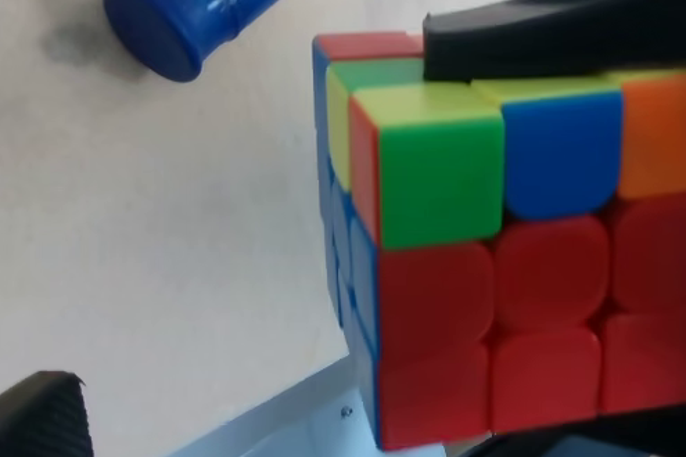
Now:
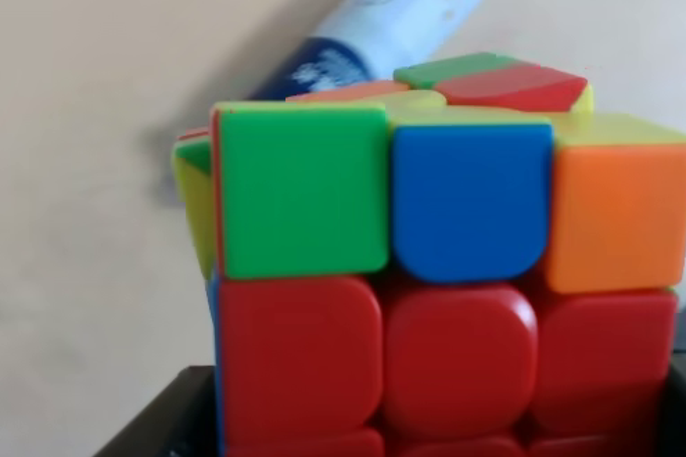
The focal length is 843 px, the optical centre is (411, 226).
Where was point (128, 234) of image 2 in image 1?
[17, 88]
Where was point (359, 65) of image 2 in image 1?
out of view
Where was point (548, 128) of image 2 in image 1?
moved
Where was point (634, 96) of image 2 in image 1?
hidden
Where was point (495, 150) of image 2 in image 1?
moved
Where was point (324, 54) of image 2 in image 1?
out of view
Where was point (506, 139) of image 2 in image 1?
moved
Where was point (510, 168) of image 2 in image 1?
moved
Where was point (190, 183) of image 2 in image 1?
moved
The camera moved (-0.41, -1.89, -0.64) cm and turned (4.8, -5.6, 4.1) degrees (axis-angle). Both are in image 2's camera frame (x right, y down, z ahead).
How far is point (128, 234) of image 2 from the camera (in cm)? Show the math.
In image 1: (17, 88)
Lens distortion: small
With the camera's turn undone = (17, 88) rotated by (-4.8, 5.6, -4.1) degrees = (110, 188)
Shift in y = 188 - 234 = -46 px
Pixels from centre = 188 - 226 = -38 px
Depth = (focal length * move down - pixels from centre * move ahead) / shift = (843 * (-1.89) - (-38) * (-0.64)) / (-46) = (-1593.27 - 24.32) / (-46) = -1617.59 / (-46) = 35.2 cm
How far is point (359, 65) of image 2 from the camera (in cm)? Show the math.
In image 1: out of view, so can't triangulate
Estimated depth ≈ 37.3 cm
